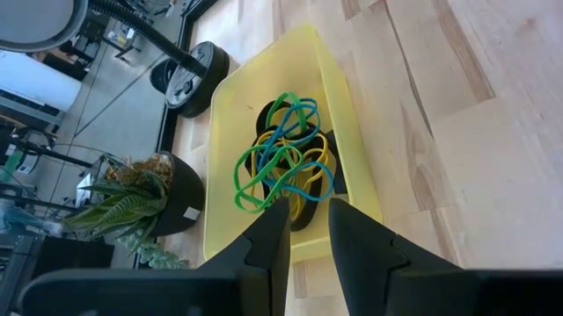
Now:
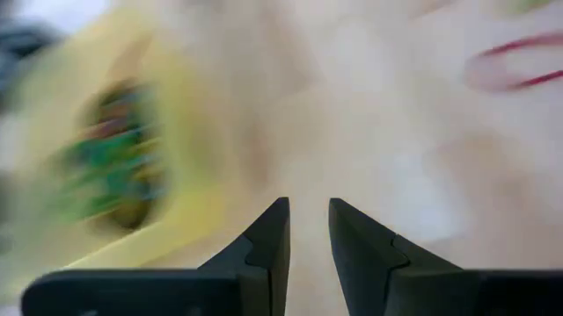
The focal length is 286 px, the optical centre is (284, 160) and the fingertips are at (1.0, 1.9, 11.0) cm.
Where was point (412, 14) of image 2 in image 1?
out of view
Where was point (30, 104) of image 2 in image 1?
[221, 110]
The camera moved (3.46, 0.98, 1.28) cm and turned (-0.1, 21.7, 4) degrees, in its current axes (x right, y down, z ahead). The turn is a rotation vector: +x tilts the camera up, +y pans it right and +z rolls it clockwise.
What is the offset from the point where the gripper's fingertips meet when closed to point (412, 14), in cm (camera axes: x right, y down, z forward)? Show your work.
Match in image 1: out of view, so can't triangulate
Depth ≈ 20.3 cm
Right of the camera ≈ 9.2 cm
Down from the camera ≈ -10.5 cm
Offset = (right, down, depth) - fingertips = (9.2, -10.5, 20.3) - (1.0, 1.9, 11.0) = (8.2, -12.4, 9.3) cm
Would closing now pinch that exact spot? no
